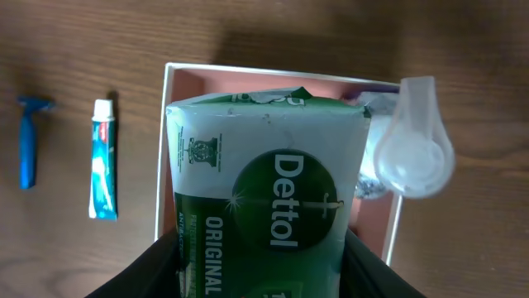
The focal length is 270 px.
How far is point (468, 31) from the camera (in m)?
0.263
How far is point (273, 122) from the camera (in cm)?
6.3
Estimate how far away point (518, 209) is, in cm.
27.7
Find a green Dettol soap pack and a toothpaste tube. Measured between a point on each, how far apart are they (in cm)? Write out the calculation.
Green Dettol soap pack: at (267, 146), depth ≈ 6.4 cm
Toothpaste tube: at (102, 209), depth ≈ 32.1 cm
Difference in the image plane ≈ 20.8 cm
Depth difference = 32.1 - 6.4 = 25.7 cm
Total distance = sqrt(difference in the image plane^2 + depth difference^2) = sqrt(20.8^2 + 25.7^2) = 33.1 cm
